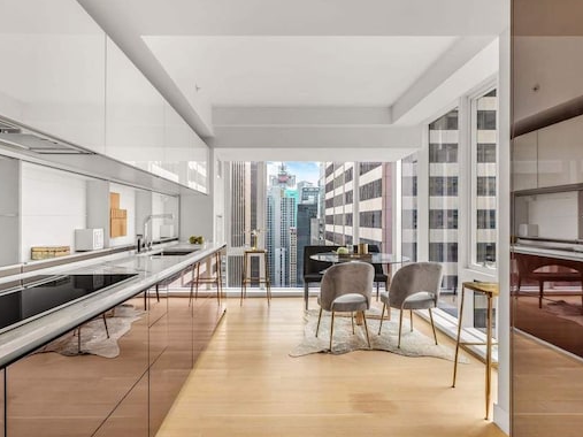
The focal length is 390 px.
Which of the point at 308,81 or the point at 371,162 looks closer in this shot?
the point at 308,81

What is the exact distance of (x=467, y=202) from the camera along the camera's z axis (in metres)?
4.28

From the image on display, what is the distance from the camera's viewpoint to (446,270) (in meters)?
4.90

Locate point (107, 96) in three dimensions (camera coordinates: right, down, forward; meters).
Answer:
(-1.03, -0.68, 2.16)

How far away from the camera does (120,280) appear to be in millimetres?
2048

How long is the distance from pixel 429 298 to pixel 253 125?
3.19 m

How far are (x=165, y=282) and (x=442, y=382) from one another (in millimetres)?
2281

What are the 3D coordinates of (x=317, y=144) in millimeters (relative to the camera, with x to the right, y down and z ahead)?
(371, -1045, 5540)

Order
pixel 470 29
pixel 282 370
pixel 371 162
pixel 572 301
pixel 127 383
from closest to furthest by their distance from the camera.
pixel 572 301
pixel 127 383
pixel 470 29
pixel 282 370
pixel 371 162

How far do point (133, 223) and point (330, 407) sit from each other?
2.69 meters

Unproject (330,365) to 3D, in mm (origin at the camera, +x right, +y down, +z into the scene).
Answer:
(343, 1291, 3439)

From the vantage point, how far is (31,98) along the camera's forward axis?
1.51 metres

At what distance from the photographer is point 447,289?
4943 mm

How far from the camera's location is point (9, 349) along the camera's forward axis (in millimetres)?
984

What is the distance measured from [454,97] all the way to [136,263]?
3.50 m

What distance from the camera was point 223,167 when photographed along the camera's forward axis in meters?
6.43

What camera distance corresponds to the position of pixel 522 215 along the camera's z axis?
4.88 feet

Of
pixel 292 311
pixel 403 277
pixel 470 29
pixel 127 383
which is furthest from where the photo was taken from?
pixel 292 311

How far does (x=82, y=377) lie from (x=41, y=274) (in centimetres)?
134

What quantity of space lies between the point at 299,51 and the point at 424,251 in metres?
3.25

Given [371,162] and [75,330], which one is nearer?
[75,330]

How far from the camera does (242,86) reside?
451cm
